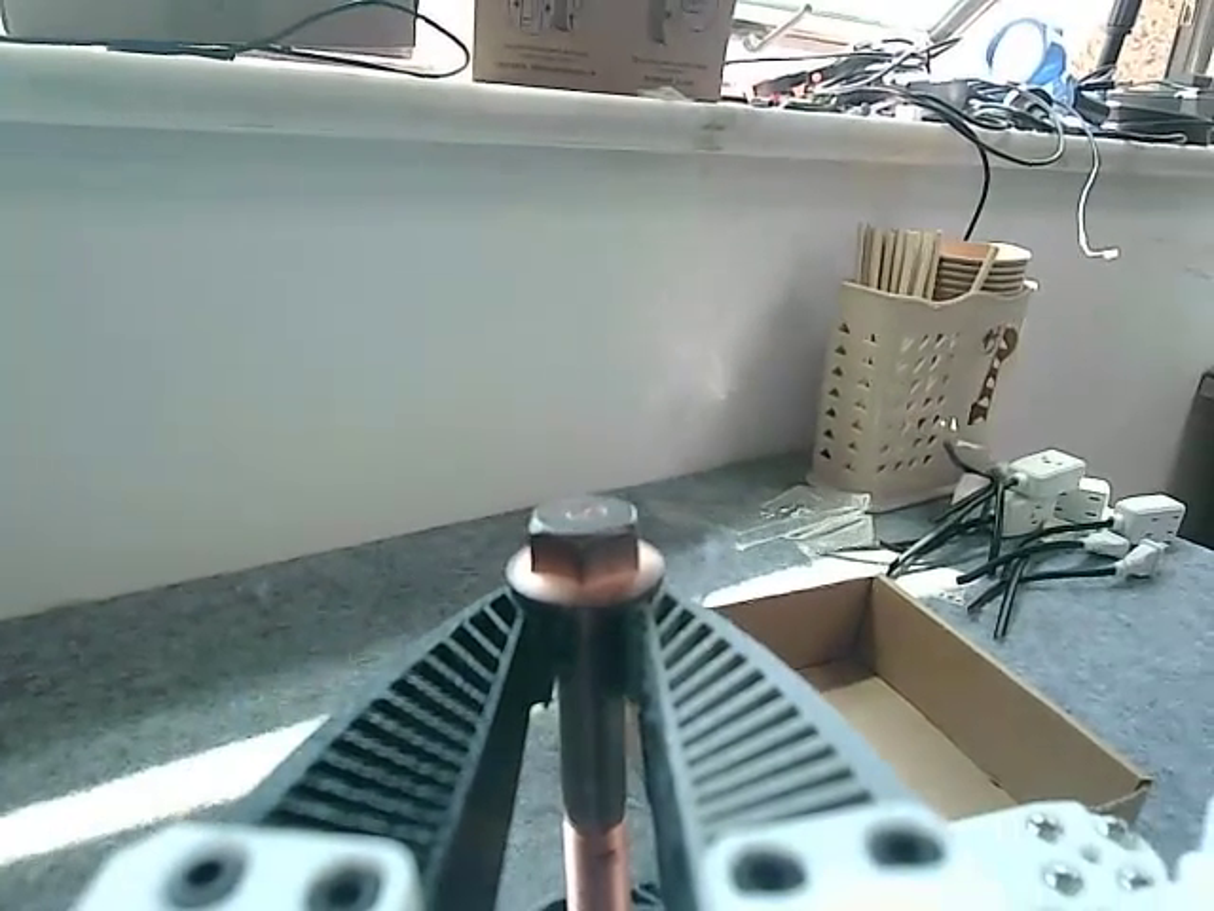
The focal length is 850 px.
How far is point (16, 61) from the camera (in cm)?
33.3
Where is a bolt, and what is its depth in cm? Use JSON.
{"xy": [583, 536], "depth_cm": 10.8}
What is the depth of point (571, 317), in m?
0.55
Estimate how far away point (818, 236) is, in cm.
64.7
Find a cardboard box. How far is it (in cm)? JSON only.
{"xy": [588, 46], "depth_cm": 52.7}
